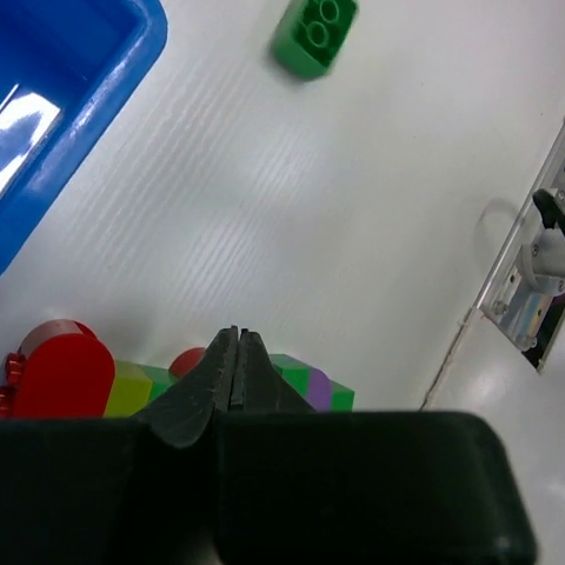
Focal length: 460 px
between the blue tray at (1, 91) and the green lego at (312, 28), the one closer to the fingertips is the blue tray.
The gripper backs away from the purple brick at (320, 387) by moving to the left.
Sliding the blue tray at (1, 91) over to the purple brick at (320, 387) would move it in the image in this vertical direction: down.
